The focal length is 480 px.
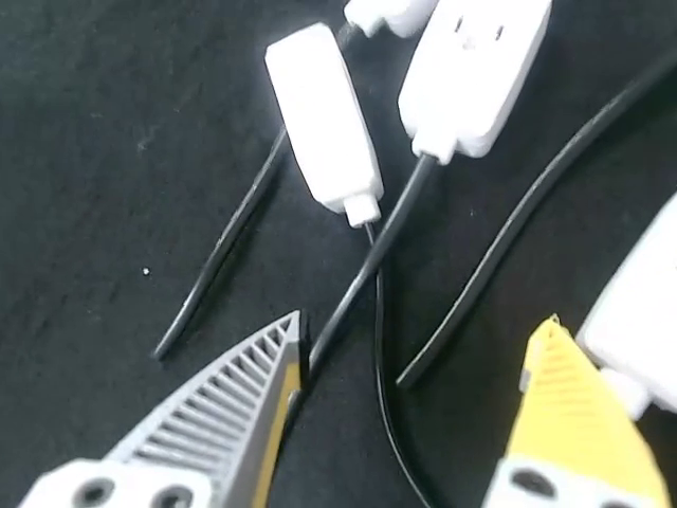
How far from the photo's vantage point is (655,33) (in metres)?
0.144

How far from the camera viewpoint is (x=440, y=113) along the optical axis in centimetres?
13.9

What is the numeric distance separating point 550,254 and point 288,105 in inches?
3.45

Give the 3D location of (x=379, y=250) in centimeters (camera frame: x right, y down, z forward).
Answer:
(1.5, 0.1, 14.2)

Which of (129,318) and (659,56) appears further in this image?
(129,318)

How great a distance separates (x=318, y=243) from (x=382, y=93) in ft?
0.184

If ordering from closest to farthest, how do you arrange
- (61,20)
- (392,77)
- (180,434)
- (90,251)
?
(180,434)
(392,77)
(90,251)
(61,20)

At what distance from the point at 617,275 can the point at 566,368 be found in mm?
38

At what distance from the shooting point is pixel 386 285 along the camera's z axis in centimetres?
15.2

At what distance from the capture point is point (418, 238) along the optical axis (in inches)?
5.97

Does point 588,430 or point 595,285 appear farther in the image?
point 595,285

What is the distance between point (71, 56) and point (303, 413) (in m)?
0.184

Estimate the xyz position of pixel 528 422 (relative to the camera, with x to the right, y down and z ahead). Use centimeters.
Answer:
(3.9, 3.4, 9.4)

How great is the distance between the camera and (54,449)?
175mm

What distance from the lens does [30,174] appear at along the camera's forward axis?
8.15 inches

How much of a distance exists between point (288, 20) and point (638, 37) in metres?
0.118

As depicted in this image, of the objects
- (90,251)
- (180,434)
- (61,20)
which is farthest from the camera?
(61,20)

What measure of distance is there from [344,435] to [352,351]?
25mm

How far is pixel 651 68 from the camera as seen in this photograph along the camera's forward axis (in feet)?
0.451

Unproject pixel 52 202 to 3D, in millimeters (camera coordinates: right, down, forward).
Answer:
(-114, -19, 200)

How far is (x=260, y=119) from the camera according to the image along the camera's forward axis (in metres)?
0.178

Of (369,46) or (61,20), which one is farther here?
(61,20)

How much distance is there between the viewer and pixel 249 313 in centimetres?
16.3
